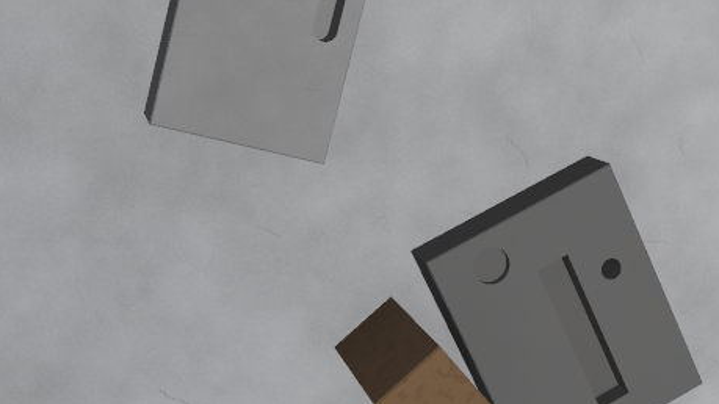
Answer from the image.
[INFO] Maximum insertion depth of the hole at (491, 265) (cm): 0.4
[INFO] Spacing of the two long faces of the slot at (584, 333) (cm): 1.3
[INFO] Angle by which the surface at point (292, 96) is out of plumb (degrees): 90
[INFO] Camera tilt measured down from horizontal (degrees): 74
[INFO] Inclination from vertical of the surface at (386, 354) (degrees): 0
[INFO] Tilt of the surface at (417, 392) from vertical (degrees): 90
